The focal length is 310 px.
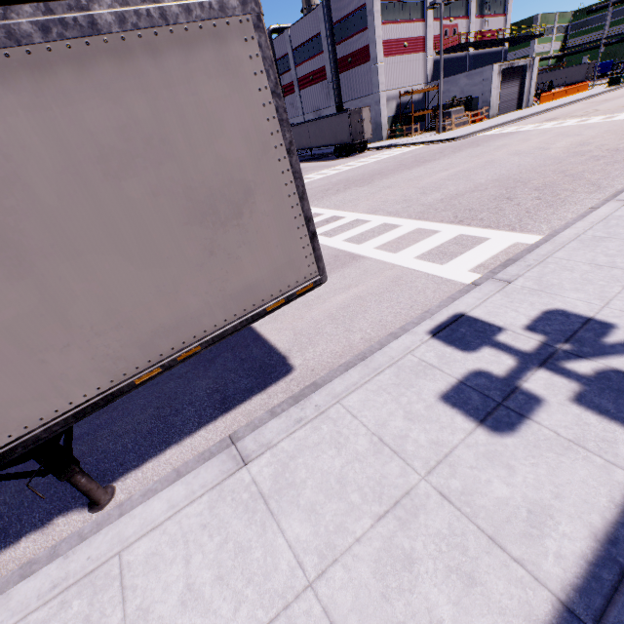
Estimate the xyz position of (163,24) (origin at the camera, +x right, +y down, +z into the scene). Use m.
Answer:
(-1.12, -2.15, 2.34)

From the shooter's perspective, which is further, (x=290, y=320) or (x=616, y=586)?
(x=290, y=320)

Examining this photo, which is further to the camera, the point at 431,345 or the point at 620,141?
the point at 620,141

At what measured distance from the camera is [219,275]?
3.22 meters

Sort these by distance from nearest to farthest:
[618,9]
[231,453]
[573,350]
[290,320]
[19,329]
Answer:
[19,329]
[231,453]
[573,350]
[290,320]
[618,9]

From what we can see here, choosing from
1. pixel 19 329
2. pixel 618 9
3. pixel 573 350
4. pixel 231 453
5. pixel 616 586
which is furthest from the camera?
pixel 618 9

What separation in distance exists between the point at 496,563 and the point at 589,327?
333 cm

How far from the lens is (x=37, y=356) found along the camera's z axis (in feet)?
8.50

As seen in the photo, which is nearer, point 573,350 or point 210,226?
point 210,226

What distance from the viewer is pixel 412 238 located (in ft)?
28.7

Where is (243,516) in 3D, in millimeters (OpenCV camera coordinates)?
(-627, 1864, 2848)

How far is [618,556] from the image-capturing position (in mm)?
2131

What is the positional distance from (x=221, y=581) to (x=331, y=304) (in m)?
4.71

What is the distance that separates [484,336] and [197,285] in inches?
148

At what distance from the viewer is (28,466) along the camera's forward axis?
4230mm

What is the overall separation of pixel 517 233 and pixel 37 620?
9.89 meters

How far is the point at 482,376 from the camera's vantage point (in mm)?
3697

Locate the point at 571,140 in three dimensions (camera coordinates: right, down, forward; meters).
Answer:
(13.59, -8.95, 16.31)

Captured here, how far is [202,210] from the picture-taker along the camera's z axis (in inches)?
115

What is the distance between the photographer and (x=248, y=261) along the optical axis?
3.35m

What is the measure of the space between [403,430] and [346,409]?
0.68m

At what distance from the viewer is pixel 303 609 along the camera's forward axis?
2.21 metres

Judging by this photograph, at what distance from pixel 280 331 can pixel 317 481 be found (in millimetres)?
3267
